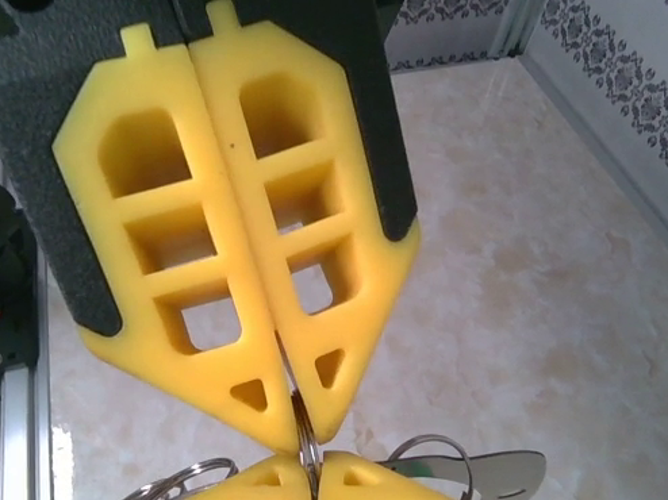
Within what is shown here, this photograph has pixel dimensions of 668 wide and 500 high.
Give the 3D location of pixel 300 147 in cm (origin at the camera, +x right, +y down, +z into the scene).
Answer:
(-0.5, -1.4, 7.7)

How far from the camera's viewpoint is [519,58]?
88.2 cm

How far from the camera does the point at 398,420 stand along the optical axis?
49.7cm

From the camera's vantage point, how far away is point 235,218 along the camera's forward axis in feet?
0.25

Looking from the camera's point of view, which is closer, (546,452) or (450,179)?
(546,452)

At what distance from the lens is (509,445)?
1.616 ft

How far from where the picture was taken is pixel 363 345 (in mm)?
85

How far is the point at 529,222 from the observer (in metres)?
0.66

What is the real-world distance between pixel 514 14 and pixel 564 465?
0.69 meters

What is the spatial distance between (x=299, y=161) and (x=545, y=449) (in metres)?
0.50

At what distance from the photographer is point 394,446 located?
482mm

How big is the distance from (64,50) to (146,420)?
468mm

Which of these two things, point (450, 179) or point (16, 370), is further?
point (450, 179)

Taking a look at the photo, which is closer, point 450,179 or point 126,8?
point 126,8

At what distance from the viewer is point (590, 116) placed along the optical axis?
788 mm

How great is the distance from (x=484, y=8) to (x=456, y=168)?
321 mm

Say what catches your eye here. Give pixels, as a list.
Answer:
- flat silvery blade (496, 473)
- keyring (306, 434)

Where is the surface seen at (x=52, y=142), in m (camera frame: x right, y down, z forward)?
(-0.036, -0.014, 0.067)
